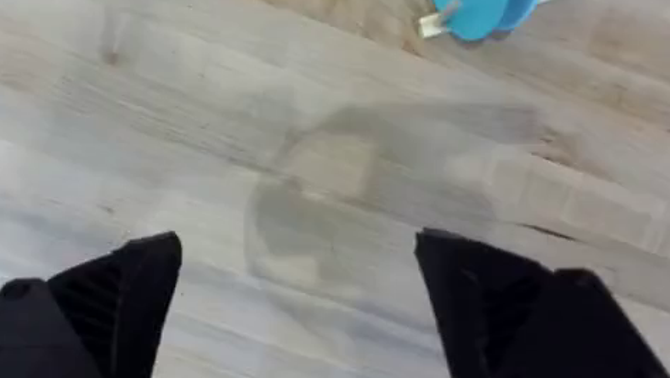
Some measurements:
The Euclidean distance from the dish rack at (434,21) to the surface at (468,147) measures 4.3 inches.
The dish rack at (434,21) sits 16.8 inches from the camera.
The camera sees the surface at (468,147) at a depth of 17.9 inches.
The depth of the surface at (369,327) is 18.4 inches.
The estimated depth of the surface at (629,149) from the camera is 18.2 inches.
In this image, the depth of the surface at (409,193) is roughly 18.0 inches.
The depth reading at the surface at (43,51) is 16.8 inches.
